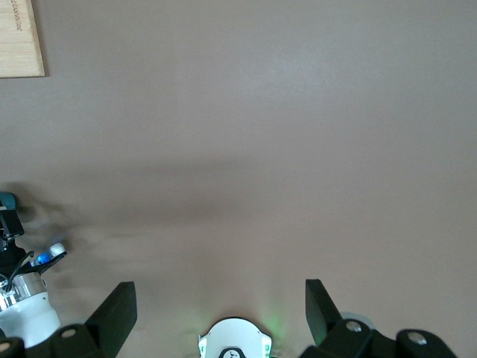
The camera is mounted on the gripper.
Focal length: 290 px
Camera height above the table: 63.3 cm
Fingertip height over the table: 48.8 cm
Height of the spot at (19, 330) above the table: 20.9 cm
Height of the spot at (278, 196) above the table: 0.0 cm
